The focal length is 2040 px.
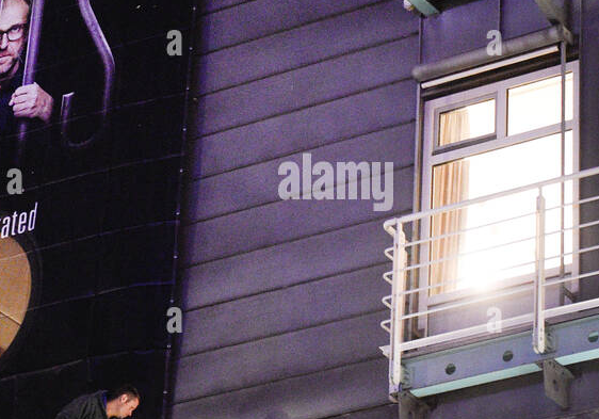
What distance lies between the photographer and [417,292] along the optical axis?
1323 cm

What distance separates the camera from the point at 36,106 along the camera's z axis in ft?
52.9

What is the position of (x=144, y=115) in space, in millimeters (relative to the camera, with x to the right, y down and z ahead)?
(-1165, -704, 15376)

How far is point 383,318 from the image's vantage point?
1356 cm

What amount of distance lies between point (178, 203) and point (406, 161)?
6.20 feet

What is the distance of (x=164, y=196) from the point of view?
14920mm

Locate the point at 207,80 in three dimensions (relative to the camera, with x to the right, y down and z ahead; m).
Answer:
(-0.69, -0.97, 15.38)

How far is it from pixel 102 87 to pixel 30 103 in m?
0.72

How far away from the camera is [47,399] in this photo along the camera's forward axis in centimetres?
1470

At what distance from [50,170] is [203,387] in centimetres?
252

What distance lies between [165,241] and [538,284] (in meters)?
3.55

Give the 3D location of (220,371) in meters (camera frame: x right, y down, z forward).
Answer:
(-0.55, 1.13, 14.19)

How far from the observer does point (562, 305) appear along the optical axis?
1247cm

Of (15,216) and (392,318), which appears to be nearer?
(392,318)

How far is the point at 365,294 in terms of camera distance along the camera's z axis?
45.0 feet

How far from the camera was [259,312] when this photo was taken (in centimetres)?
1420

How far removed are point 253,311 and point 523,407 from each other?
2.51 meters

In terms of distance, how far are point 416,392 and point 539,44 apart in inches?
97.4

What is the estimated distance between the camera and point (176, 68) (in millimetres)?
15360

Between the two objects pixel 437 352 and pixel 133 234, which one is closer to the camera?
pixel 437 352
